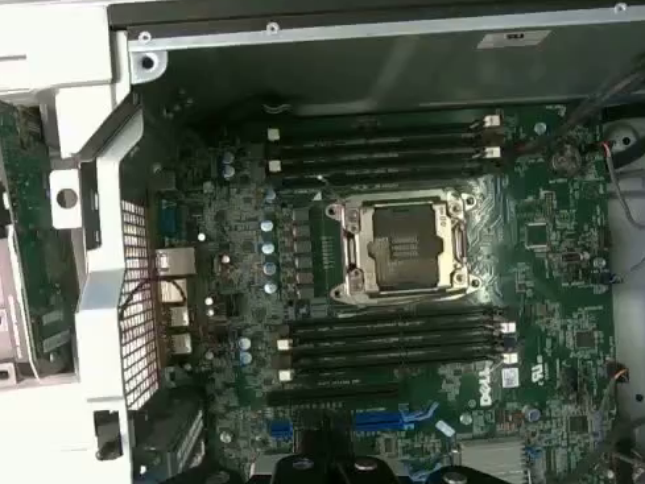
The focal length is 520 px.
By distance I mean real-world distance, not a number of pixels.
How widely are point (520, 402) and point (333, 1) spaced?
28.9cm

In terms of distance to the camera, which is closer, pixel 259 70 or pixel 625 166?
pixel 259 70

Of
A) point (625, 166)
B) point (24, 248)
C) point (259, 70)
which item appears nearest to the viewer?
point (259, 70)

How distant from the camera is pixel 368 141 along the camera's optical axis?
358mm

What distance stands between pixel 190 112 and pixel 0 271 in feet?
0.47

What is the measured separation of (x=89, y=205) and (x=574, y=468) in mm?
356

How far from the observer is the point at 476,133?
0.36 m

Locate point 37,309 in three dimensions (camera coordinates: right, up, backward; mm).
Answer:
(-164, -39, -287)

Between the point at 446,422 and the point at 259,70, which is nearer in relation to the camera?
the point at 259,70

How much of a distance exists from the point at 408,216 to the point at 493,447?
0.17 metres

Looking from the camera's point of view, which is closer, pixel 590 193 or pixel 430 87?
pixel 430 87

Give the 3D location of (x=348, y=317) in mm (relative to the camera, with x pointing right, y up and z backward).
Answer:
(18, -51, -354)

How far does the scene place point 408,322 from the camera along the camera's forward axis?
35.6cm

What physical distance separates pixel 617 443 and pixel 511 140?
0.730 feet

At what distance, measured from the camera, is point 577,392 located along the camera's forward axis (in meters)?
0.36

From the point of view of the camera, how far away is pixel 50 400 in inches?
13.93

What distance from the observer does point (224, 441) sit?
34.6cm

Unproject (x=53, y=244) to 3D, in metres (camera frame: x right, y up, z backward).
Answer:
(-0.169, -0.002, -0.315)

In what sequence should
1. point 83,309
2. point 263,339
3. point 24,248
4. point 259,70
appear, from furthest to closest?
point 263,339 > point 24,248 > point 259,70 > point 83,309

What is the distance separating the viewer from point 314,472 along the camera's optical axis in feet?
0.33

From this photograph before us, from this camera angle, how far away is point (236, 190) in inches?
13.87

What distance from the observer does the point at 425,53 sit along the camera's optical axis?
0.27 m

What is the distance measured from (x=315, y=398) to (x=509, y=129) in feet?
0.74
